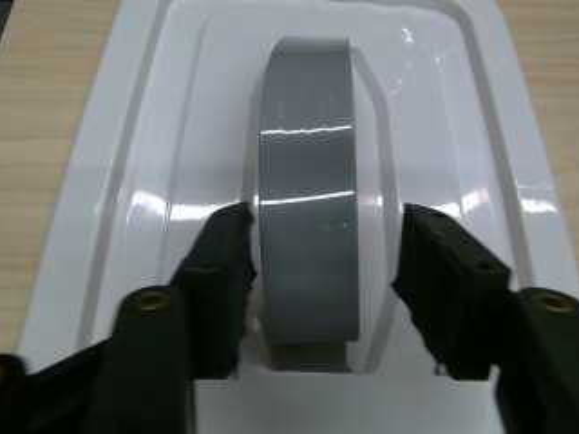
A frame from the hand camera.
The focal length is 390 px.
From the white lid @ x=134, y=181 to point x=250, y=194 it is 0.04m.
The depth gap between point x=80, y=395 and the farther point x=102, y=100 is 0.09m.
Measured from the camera, the closer of point x=322, y=24 and the white lid @ x=134, y=181 is the white lid @ x=134, y=181.
Going straight from point x=485, y=143 to point x=514, y=67 covers 0.04m.
Between point x=341, y=78 and point x=514, y=67, the object deeper in the scene is point x=514, y=67.
The distance from the camera to point x=485, y=143 is 0.15m.
